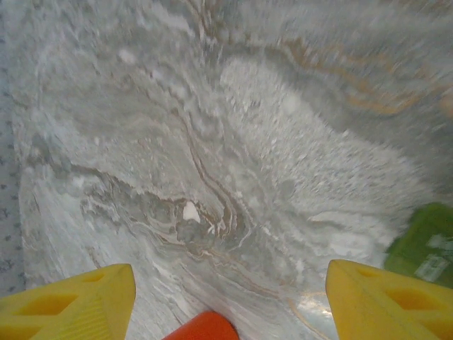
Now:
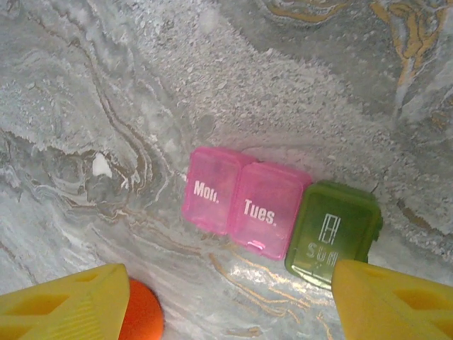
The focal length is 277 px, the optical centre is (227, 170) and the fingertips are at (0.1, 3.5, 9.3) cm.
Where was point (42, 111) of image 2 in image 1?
[143, 163]
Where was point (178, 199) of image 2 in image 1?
[259, 247]
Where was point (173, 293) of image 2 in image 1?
[252, 329]
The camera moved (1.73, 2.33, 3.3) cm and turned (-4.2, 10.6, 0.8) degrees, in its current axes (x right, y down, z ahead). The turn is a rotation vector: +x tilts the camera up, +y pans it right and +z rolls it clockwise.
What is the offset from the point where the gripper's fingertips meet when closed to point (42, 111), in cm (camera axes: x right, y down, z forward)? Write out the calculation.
Match in image 1: (143, 163)
Lens distortion: small
Without the rotation = (143, 163) rotated by (4.2, -10.6, -0.8) degrees = (82, 143)
Shift in x = 82 - 42 = 40 px
Pixels from centre = 82 - 227 = -145 px
Depth = (focal length * move right - pixels from centre * move ahead) / shift = (277 * 1.73 - (-145) * 3.3) / 40 = (479.21 - (-478.5)) / 40 = 957.71 / 40 = 23.9 cm
Right of the camera = (x - centre x) * depth / focal length = (42 - 227) * 23.9 / 277 = -16.0 cm
Down from the camera = (y - centre y) * depth / focal length = (111 - 170) * 23.9 / 277 = -5.1 cm
Offset = (right, down, depth) - fingertips = (-16.0, -5.1, 23.9) - (0.1, 3.5, 9.3) = (-16.1, -8.6, 14.6) cm
Would closing now pinch that exact spot? no
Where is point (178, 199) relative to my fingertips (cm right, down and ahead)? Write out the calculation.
Match in image 1: (259, 247)
Lens distortion: small
Without the rotation = (259, 247) rotated by (4.2, -10.6, -0.8) degrees = (208, 225)
Shift in x = 208 - 178 = 30 px
Pixels from centre = 208 - 227 = -19 px
Depth = (focal length * move right - pixels from centre * move ahead) / shift = (277 * 1.73 - (-19) * 3.3) / 30 = (479.21 - (-62.7)) / 30 = 541.91 / 30 = 18.1 cm
Right of the camera = (x - centre x) * depth / focal length = (178 - 227) * 18.1 / 277 = -3.2 cm
Down from the camera = (y - centre y) * depth / focal length = (199 - 170) * 18.1 / 277 = 1.9 cm
Offset = (right, down, depth) - fingertips = (-3.2, 1.9, 18.1) - (0.1, 3.5, 9.3) = (-3.3, -1.6, 8.8) cm
Would closing now pinch that exact spot? no
